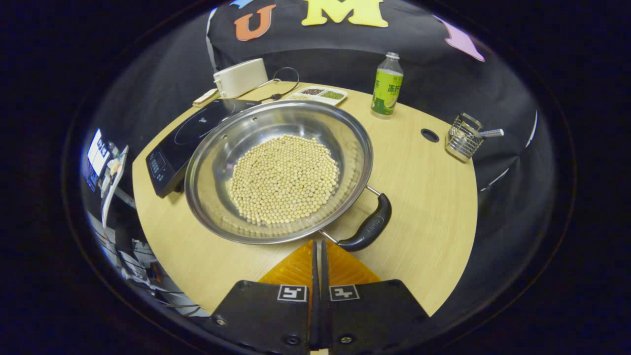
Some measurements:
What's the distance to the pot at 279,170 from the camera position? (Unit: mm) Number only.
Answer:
245
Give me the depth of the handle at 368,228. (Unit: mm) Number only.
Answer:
147
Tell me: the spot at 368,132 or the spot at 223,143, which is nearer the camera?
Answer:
spot at 223,143
